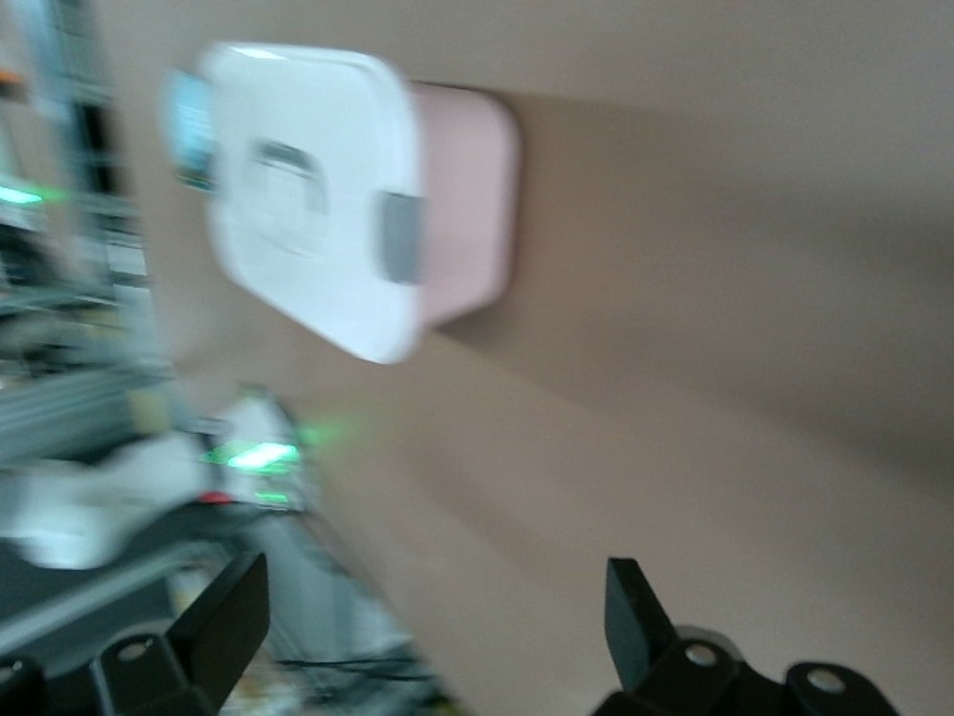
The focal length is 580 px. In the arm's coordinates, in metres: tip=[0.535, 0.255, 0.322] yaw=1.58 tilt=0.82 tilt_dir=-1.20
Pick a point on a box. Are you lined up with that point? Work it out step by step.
Box: pixel (321, 194)
Where the gripper would land if lowered straight down: (799, 324)
Gap right in the picture ≈ -0.315 m
Gap up in the picture ≈ 0.073 m
Picture right, in the arm's axes = (cos(yaw), sin(yaw)) = (cos(1.58), sin(1.58)) = (-0.009, 1.000)
Picture up, in the arm's axes = (-sin(yaw), cos(yaw)) = (-1.000, -0.009)
Move = gap right · picture right + gap up · picture up = -0.315 · (-0.009, 1.000) + 0.073 · (-1.000, -0.009) = (-0.070, -0.316) m
Target = tip + move = (0.535, 0.255) + (-0.070, -0.316) = (0.465, -0.061) m
Length of the move = √((-0.070)² + (-0.316)²) = 0.324 m
Lined up (within 0.02 m)? 0.324 ≥ 0.02, so no
